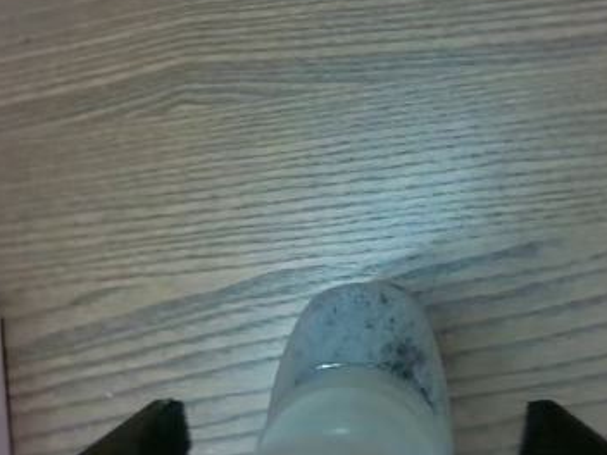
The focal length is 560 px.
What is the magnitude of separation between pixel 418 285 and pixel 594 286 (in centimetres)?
7.3

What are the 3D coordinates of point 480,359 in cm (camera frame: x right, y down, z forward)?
(7.4, 5.5, 23.0)

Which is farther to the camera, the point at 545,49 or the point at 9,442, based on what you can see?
the point at 9,442

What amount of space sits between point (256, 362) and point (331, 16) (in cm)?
16.2

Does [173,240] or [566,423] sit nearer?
[566,423]

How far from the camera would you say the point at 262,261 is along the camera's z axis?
9.96 inches

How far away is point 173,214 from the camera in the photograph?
0.264 m

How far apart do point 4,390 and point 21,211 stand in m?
0.084

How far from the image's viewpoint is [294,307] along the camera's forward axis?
0.248 meters

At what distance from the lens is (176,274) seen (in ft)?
0.854

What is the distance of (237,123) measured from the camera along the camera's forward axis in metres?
0.263

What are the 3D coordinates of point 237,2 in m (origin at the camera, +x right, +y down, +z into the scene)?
(-0.031, -0.108, 0.270)

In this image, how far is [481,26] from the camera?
24.5cm

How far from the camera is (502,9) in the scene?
0.244m

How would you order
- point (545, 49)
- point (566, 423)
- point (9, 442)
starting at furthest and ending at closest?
1. point (9, 442)
2. point (545, 49)
3. point (566, 423)

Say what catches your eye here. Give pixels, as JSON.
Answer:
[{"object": "small bottle", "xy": [350, 419]}]

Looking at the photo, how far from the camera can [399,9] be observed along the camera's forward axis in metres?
0.254

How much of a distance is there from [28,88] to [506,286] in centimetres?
24.7
